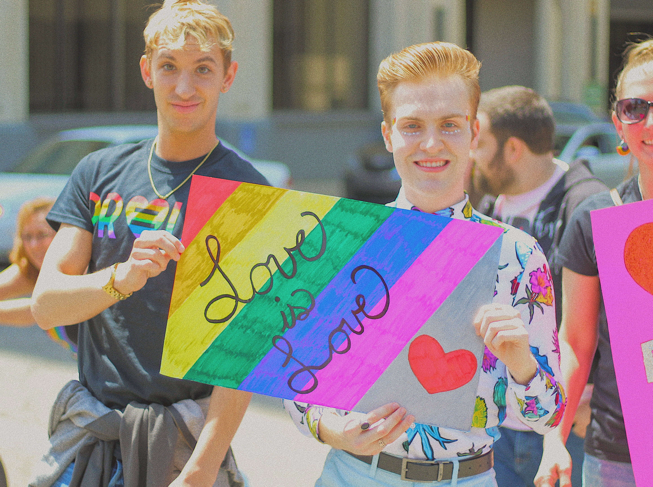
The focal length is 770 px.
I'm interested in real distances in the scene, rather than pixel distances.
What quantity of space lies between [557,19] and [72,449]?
2214 cm

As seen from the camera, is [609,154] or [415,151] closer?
[415,151]

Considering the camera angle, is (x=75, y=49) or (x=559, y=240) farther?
(x=75, y=49)

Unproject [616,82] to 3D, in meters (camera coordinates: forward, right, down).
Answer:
(2.53, 0.95, -0.53)

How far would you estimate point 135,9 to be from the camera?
16.8 metres

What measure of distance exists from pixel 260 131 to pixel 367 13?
4.78 metres

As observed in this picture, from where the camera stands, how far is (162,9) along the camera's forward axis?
2.22 meters

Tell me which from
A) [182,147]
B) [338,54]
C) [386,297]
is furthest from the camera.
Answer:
[338,54]

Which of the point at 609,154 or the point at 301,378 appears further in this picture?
the point at 609,154

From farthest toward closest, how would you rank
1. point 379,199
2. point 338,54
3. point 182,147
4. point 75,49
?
point 338,54 → point 75,49 → point 379,199 → point 182,147

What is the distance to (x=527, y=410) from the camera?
1730 millimetres

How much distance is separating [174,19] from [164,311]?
81 cm

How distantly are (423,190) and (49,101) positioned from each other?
15.5 metres

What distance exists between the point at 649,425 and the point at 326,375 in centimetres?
78

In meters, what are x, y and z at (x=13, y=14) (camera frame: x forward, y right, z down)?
(13.92, -5.67, -4.15)

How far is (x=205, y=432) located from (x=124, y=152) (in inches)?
34.6

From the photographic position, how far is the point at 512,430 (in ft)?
9.64

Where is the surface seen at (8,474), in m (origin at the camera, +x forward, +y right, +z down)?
(4.18, -1.73, 1.26)

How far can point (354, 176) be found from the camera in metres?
13.8

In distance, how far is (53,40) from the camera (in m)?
15.9

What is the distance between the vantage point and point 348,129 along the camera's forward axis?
19.2 meters

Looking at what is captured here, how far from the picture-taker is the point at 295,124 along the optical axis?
18.4 meters

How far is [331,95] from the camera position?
19625 millimetres
